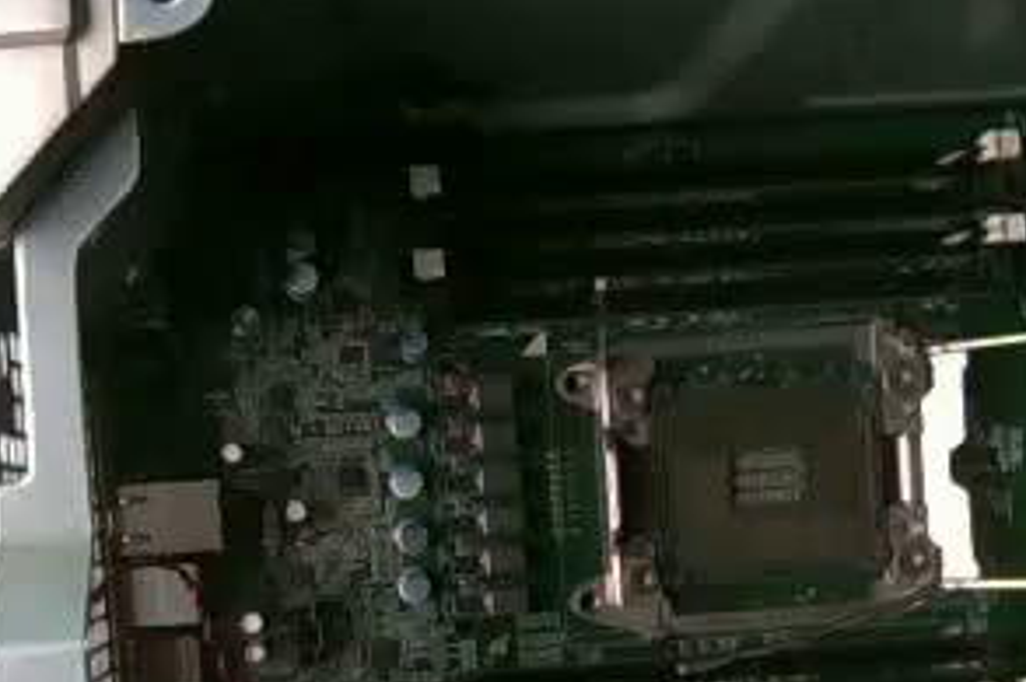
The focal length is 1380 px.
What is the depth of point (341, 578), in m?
0.352
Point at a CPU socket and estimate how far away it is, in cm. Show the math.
Pixel: (765, 456)
Edges: (605, 491), (922, 467)
Size in the image = sqrt((922 - 605)**2 + (491 - 467)**2) = 318 px
Real size ~ 8.1 cm
Depth = focal length * real size / size in the image = 1380 * 8.1 / 318 = 35.2 cm
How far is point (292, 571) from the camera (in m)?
0.351
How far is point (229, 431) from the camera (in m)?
0.351
